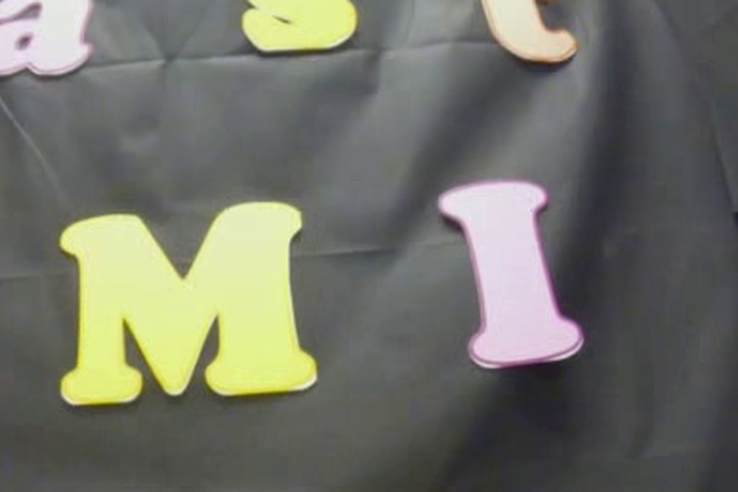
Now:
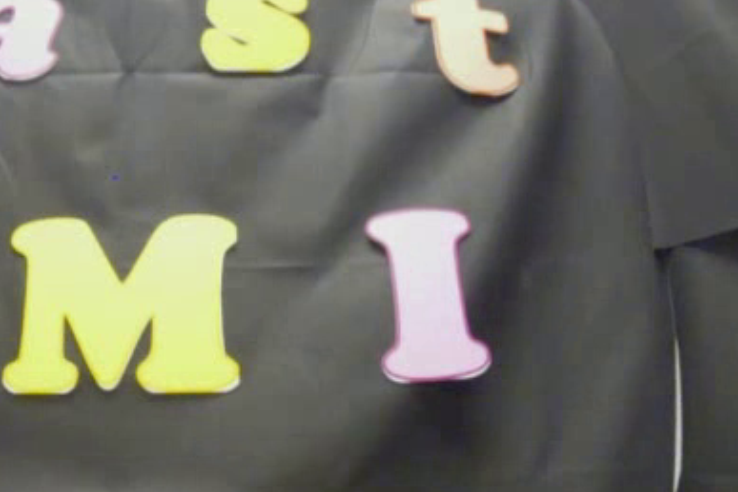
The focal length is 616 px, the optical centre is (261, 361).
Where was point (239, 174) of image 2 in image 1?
[297, 157]
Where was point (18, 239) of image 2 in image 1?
[67, 240]
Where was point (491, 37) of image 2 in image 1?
[540, 3]
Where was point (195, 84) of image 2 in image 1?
[241, 67]
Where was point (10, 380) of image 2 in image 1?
[69, 391]
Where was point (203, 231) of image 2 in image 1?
[265, 219]
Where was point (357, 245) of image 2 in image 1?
[430, 224]
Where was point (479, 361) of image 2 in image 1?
[571, 340]
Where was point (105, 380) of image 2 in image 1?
[172, 384]
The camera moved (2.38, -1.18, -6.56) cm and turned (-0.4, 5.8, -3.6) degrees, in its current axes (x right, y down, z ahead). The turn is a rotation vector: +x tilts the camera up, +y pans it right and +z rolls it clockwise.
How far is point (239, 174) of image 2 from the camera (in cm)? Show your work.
In image 1: (297, 157)
Lens distortion: too large to triangulate
Depth ~ 90.7 cm
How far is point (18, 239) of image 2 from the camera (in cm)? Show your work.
In image 1: (67, 240)
Lens distortion: too large to triangulate
Depth ~ 85.5 cm
